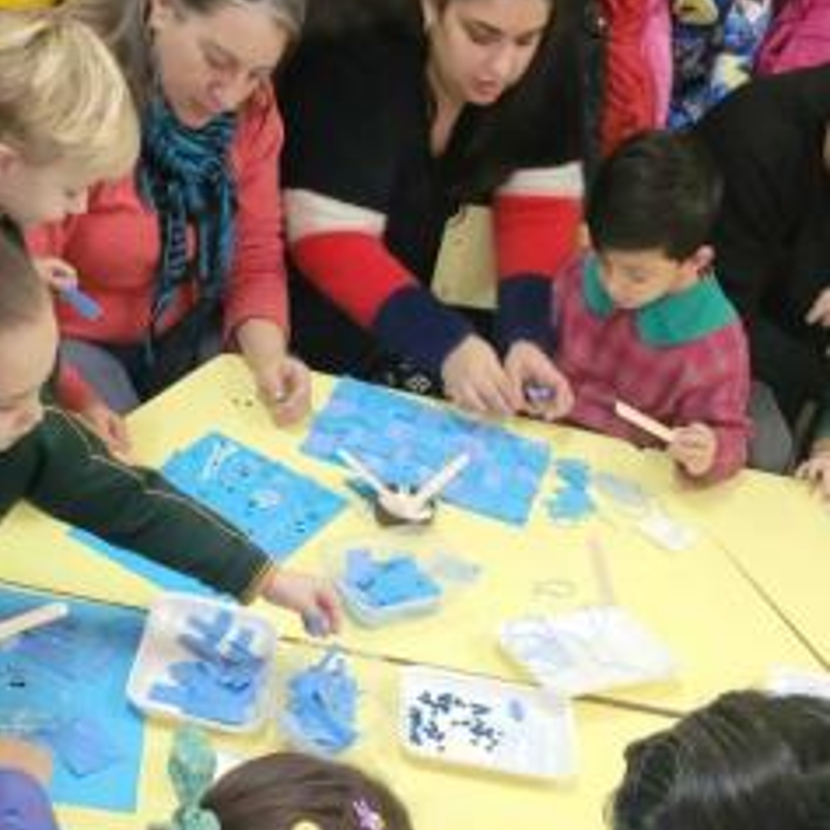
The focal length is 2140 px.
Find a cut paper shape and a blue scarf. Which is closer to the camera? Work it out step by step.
Cut paper shape: pixel (236, 502), depth ≈ 232.3 cm
Blue scarf: pixel (187, 201), depth ≈ 257.2 cm
Comparison: 232.3 < 257.2
Answer: cut paper shape
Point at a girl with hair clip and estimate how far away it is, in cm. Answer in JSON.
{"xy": [443, 141], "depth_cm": 280.0}
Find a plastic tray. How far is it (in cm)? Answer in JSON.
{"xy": [586, 649], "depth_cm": 221.4}
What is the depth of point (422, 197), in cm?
283.1
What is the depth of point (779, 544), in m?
2.47
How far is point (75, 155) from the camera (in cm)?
229.2
